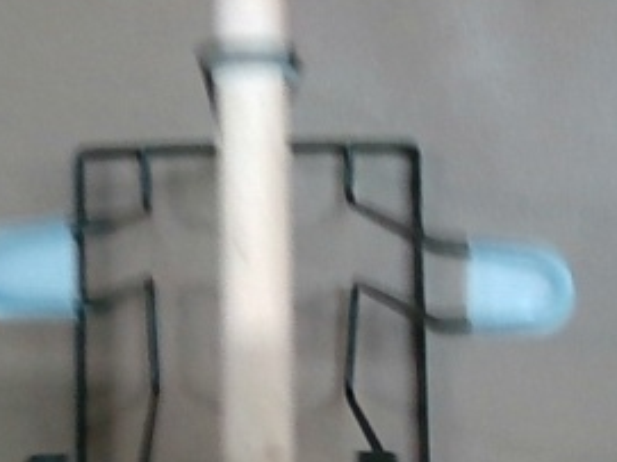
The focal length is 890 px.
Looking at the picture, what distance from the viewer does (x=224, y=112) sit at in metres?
0.177

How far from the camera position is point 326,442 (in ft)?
1.109

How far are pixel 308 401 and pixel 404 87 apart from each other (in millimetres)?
126

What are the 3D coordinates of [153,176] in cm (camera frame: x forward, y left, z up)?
(33.6, 5.9, 2.1)

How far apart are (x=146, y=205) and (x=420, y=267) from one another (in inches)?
4.19

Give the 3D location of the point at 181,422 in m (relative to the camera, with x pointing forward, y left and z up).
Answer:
(0.335, 0.048, -0.071)

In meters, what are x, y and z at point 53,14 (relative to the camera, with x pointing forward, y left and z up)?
(0.336, 0.100, 0.085)

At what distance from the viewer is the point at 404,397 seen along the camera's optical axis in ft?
1.117

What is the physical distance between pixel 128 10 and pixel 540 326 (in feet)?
0.657

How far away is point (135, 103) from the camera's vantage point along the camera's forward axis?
337 millimetres

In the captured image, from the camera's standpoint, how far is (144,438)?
33.4 centimetres

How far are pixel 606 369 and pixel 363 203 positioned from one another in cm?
11.2

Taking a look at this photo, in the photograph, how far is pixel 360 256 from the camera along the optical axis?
13.40 inches

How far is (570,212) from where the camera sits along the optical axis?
34.6 cm

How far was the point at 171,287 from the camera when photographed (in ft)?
1.102

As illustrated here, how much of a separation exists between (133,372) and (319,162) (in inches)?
4.18

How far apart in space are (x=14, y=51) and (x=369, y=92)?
13.9 centimetres

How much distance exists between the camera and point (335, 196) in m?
0.340
